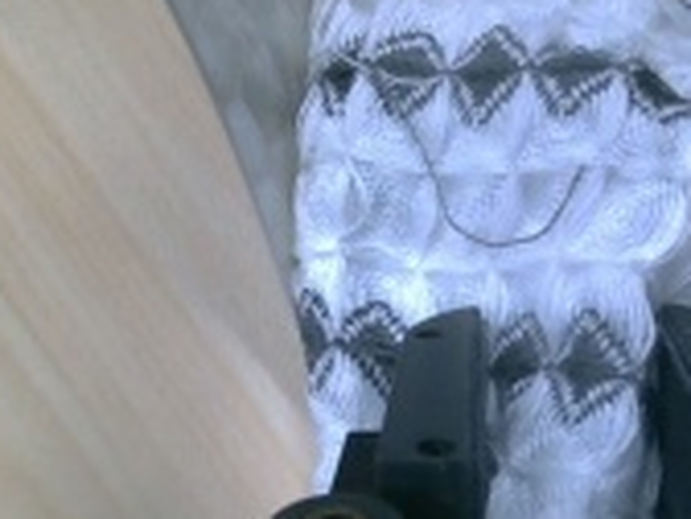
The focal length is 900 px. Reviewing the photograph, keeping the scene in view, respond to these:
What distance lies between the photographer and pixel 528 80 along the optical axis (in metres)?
0.107

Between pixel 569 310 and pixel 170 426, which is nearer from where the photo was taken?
pixel 569 310

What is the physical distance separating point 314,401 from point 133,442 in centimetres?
3.6

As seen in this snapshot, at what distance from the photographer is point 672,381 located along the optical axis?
0.085m

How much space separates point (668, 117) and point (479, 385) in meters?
0.042

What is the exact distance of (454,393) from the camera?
81mm

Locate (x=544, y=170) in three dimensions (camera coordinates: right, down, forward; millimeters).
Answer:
(23, -10, 103)

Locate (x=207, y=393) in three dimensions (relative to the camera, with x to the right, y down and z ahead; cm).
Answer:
(-1.9, 2.0, 13.3)

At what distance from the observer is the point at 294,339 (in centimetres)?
13.3

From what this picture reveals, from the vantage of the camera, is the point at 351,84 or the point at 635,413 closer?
the point at 635,413

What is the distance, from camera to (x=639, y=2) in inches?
4.51

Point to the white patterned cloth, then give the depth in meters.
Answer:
[647,150], 0.100 meters

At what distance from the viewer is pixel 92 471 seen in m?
0.131

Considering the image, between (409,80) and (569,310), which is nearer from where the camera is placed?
(569,310)

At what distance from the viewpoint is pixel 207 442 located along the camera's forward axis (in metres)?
0.129

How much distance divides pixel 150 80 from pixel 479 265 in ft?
0.309

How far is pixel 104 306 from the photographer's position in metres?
0.147
